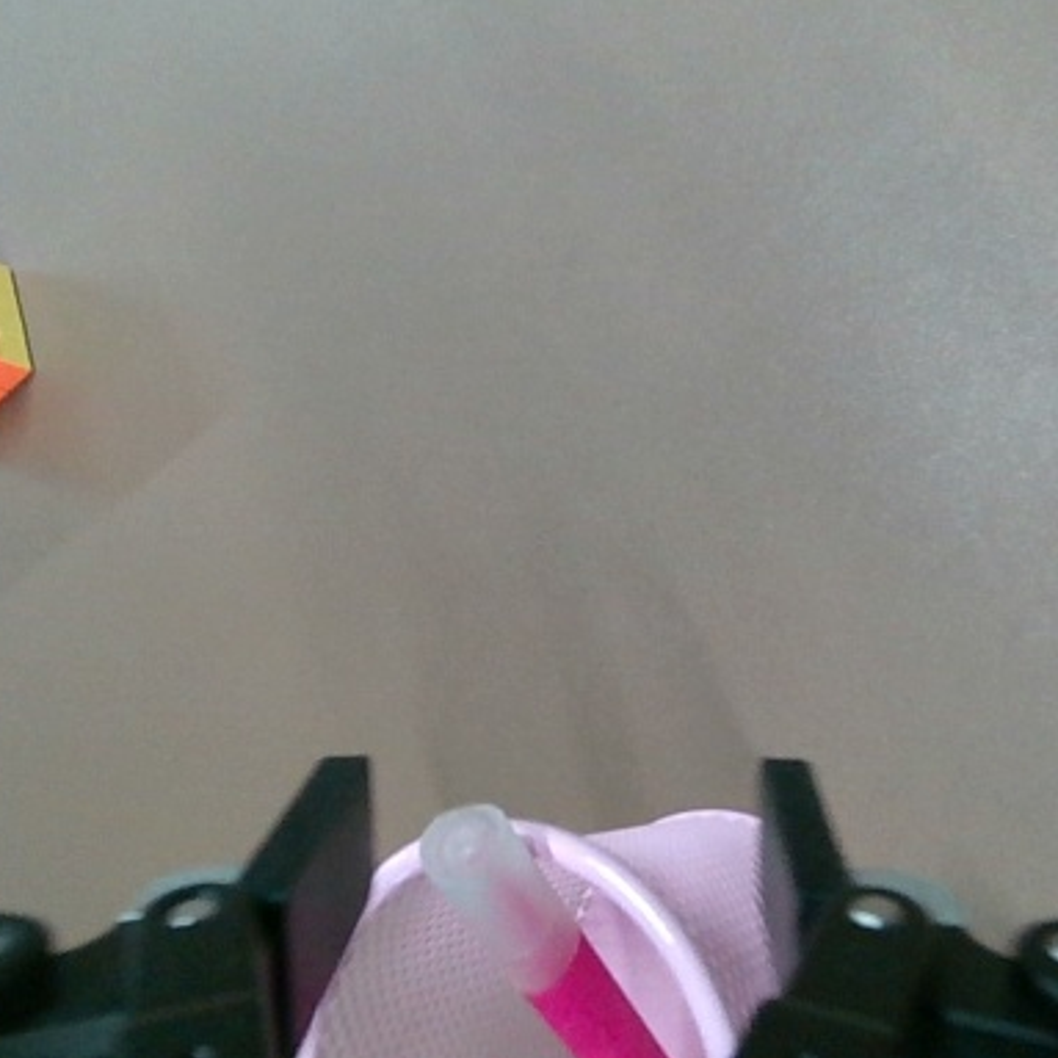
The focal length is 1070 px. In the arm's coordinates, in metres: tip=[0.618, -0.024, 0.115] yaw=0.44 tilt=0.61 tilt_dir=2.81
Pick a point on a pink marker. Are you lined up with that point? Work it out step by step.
Pink marker: at (470, 849)
Spot straight below the gripper: (562, 853)
Gap right in the picture: about -0.001 m
Gap up in the picture: about 0.002 m
Picture right, in the arm's axes = (cos(yaw), sin(yaw)) = (cos(0.44), sin(0.44)) = (0.905, 0.426)
Picture up, in the arm's axes = (-sin(yaw), cos(yaw)) = (-0.426, 0.905)
Move = gap right * picture right + gap up * picture up = -0.001 * (0.905, 0.426) + 0.002 * (-0.426, 0.905) = (-0.002, 0.001) m
New position = tip + move = (0.618, -0.024) + (-0.002, 0.001) = (0.616, -0.023) m
Distance to move = sqrt((-0.002)^2 + 0.001^2) = 0.002 m
Lined up (within 0.02 m)? 0.002 < 0.02, so yes
